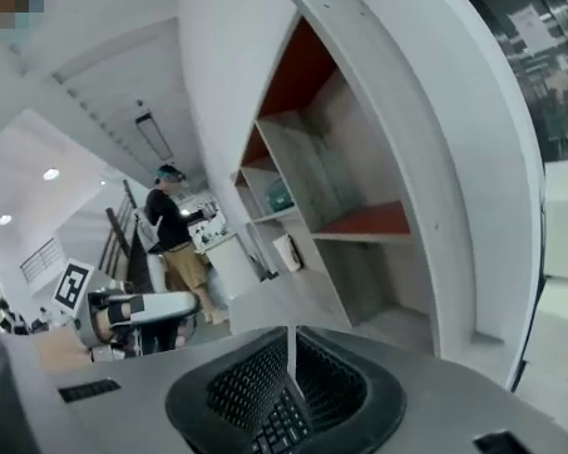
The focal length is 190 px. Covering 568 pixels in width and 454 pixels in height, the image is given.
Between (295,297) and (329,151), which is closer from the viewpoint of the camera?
(329,151)

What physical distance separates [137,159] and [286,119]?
11.529 feet

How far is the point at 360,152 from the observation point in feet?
1.19

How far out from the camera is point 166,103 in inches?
79.49

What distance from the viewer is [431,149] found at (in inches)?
6.50

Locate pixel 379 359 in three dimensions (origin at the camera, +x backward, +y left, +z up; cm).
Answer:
(-6.2, -3.8, -5.4)

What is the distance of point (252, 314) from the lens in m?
0.79

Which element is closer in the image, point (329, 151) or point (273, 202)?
point (329, 151)

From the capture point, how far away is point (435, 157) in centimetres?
16.7

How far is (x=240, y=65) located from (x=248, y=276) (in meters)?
1.56

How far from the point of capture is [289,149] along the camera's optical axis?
1.323 feet

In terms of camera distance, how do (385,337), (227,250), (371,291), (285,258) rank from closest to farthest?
(385,337) < (371,291) < (285,258) < (227,250)

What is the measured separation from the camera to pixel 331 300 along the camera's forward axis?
0.62 meters

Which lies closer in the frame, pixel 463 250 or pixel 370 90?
pixel 370 90

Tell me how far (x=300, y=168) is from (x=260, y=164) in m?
0.35

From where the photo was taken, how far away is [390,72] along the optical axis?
15.2cm

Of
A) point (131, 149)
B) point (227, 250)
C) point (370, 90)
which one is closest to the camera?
point (370, 90)

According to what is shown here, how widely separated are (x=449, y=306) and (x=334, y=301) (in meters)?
0.46

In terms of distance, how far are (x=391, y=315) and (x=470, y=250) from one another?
307mm

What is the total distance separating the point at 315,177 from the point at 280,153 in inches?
3.73

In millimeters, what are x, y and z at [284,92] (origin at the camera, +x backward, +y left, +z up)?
(-341, 3, 274)

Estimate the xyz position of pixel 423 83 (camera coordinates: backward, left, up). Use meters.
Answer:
(-0.179, -0.180, 0.192)

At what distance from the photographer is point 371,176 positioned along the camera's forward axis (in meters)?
0.37
